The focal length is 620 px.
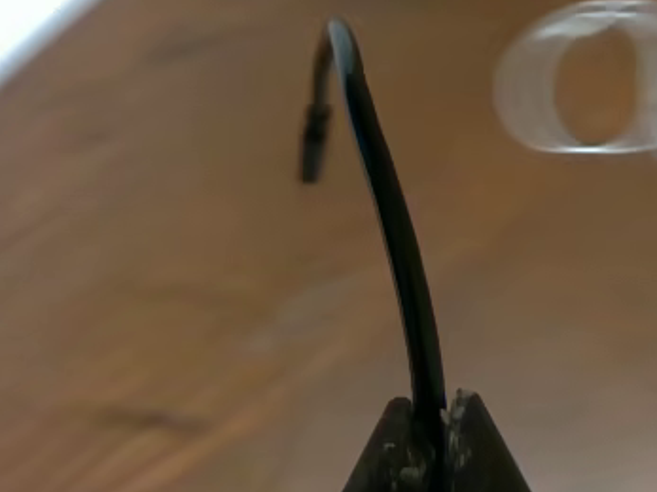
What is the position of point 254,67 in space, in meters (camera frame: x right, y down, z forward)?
(-0.053, -0.133, 0.465)

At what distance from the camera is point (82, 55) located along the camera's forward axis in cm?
50.8

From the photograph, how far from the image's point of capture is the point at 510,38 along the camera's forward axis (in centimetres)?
41.1

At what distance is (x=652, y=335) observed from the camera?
14.44 inches

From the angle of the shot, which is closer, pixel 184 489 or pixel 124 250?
pixel 184 489

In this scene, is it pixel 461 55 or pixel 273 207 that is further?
pixel 273 207

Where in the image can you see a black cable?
(389, 214)

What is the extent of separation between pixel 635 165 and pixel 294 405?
28.1cm

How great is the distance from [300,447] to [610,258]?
0.244 metres

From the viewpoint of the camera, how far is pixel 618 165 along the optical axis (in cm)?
38.2

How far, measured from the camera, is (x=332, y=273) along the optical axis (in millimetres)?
433

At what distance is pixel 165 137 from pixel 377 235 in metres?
0.180

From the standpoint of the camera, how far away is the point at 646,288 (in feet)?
1.215

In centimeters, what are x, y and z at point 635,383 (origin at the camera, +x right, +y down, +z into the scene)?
(19.4, 8.8, 36.8)

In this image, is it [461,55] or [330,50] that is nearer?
[461,55]

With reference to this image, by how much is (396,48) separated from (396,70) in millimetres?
17

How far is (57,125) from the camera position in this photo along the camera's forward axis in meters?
0.509

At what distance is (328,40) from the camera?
1.475 feet
